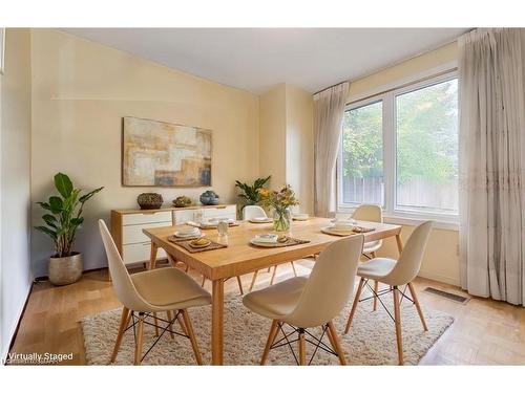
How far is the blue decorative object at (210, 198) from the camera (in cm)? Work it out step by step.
Edge pixels: (199, 197), (219, 197)
Real size: about 29.0 cm
Size in the image = 219 - 199 = 20 px
Focal length: about 240 px
Depth = focal length * real size / size in the image = 240 * 29.0 / 20 = 348.0 cm
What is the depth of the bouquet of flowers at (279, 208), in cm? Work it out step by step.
Edge pixels: (286, 184), (286, 233)
Real size: about 36.3 cm
Size in the image = 233 - 184 = 49 px
Depth = focal length * real size / size in the image = 240 * 36.3 / 49 = 177.8 cm
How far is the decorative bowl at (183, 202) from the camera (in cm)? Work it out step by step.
Edge pixels: (172, 202), (192, 200)
Real size: about 26.8 cm
Size in the image = sqrt((192 - 172)^2 + (202 - 200)^2) = 20 px
Depth = focal length * real size / size in the image = 240 * 26.8 / 20 = 321.6 cm
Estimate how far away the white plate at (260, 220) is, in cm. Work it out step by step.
Edge pixels: (247, 220), (272, 220)
Real size: about 22.7 cm
Size in the image = 272 - 247 = 25 px
Depth = focal length * real size / size in the image = 240 * 22.7 / 25 = 217.9 cm
